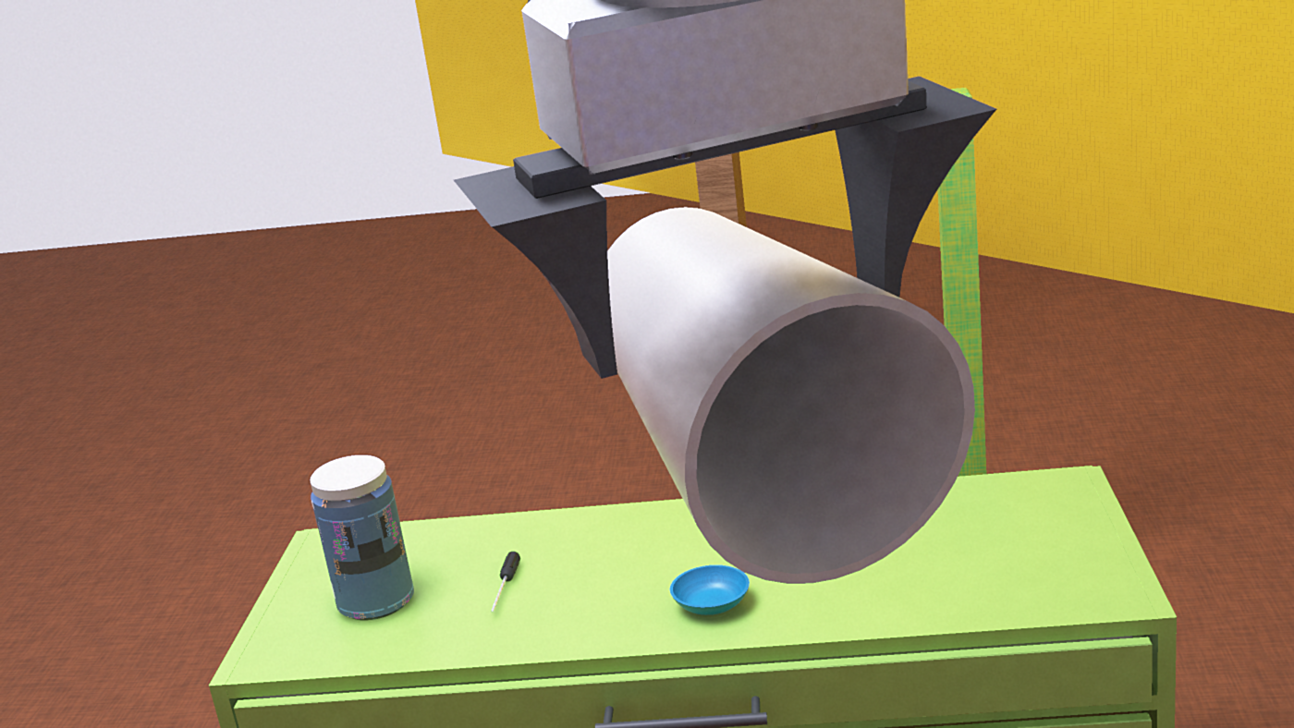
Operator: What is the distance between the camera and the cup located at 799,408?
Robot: 0.43 m.
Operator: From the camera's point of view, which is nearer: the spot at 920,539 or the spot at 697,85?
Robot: The spot at 697,85.
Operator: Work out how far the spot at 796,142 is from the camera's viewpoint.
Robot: 3.90 m.
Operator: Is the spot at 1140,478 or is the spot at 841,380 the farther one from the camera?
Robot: The spot at 1140,478.
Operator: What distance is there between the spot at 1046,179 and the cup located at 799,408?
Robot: 3.08 m.
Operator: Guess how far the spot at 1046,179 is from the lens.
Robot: 3.34 m.
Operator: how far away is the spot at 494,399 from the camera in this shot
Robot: 3.10 m.
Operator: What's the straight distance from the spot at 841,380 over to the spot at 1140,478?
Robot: 2.18 m.
